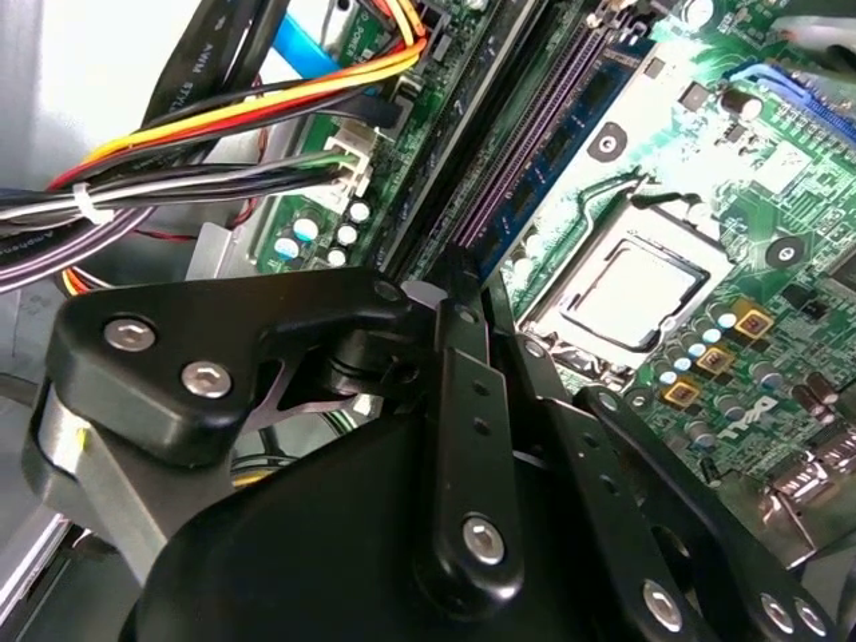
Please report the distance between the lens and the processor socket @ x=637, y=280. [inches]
6.9 in

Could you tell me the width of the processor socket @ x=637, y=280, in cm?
5.5 cm

